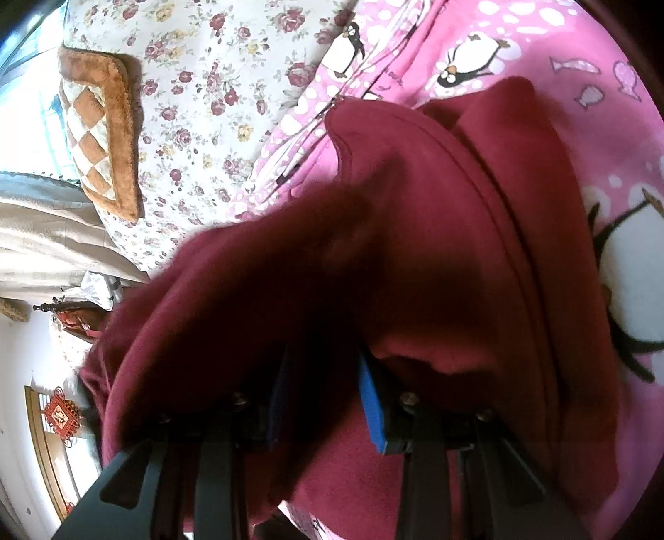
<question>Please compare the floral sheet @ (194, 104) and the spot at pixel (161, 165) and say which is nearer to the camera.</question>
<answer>floral sheet @ (194, 104)</answer>
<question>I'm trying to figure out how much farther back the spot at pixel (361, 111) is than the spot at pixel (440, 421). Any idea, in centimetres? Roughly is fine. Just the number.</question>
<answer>3</answer>
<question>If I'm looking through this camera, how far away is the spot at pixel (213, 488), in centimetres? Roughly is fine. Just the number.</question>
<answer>4</answer>
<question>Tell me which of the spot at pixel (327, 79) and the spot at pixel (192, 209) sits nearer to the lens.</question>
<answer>spot at pixel (327, 79)</answer>
